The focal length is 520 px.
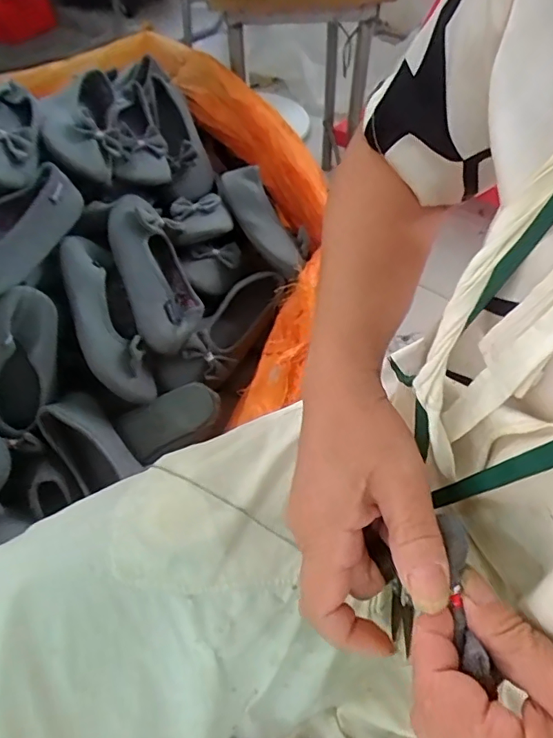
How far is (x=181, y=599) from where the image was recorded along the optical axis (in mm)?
318

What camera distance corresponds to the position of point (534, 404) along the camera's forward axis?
212 mm

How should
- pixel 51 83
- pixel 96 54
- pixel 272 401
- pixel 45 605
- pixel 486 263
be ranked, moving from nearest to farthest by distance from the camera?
pixel 486 263, pixel 45 605, pixel 272 401, pixel 96 54, pixel 51 83

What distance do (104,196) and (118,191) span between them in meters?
0.023

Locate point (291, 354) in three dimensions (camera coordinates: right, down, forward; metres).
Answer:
(0.017, -0.017, 0.585)

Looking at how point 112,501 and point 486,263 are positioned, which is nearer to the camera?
point 486,263

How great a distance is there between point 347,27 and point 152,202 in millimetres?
557

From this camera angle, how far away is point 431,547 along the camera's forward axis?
230 mm

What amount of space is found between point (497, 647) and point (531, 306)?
0.141m

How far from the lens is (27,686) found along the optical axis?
286 mm

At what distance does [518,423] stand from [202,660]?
23.4 centimetres

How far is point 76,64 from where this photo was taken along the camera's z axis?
1377 mm

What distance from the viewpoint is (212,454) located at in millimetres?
372

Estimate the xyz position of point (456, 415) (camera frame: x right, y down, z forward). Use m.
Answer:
(0.090, 0.023, 0.257)

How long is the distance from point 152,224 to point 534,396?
0.615 meters

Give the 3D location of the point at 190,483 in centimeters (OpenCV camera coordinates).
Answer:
(-5.7, 7.6, 34.5)

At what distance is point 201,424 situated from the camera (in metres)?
0.653

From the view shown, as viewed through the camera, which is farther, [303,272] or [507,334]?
[303,272]

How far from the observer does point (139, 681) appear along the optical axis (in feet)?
1.018

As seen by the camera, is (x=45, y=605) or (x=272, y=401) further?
(x=272, y=401)

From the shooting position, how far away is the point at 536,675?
200mm

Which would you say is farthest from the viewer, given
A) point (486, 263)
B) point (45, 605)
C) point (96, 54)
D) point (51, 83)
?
point (51, 83)

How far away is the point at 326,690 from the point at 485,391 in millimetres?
255
